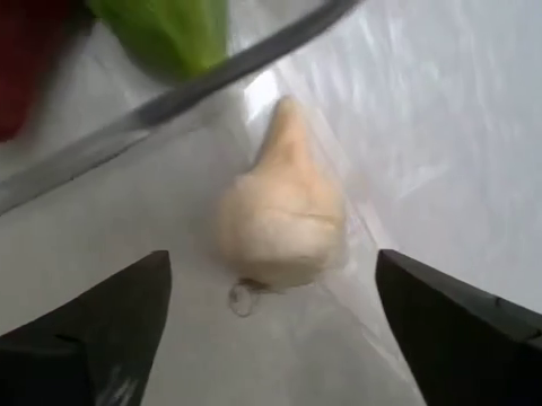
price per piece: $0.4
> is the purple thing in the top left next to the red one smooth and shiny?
the thing beside the red one is actually green, not purple.
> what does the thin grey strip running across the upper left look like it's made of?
metal, or maybe shiny plastic
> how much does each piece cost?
$0.4 per piece
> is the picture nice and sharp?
no, it's rather soft and blurry, with some glare on the pale surface.
> Estimate depth: the pale garlic-like bulb seen at (282, 214).
roughly 14.0 cm
